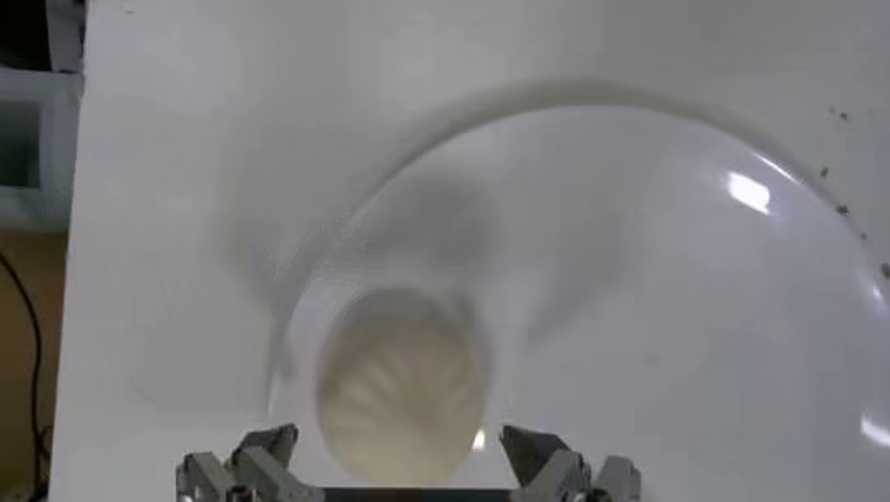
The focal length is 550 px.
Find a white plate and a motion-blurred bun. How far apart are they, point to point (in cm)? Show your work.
White plate: pixel (701, 318), depth ≈ 28.1 cm
Motion-blurred bun: pixel (397, 388), depth ≈ 28.1 cm
Gap across the image ≈ 16.2 cm
Depth gap = 28.1 - 28.1 = 0.0 cm
Distance = √(gap across the image² + depth gap²) = √(16.2² + 0.0²) = 16.2 cm
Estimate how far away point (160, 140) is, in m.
0.28
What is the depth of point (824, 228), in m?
0.27
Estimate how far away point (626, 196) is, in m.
0.27
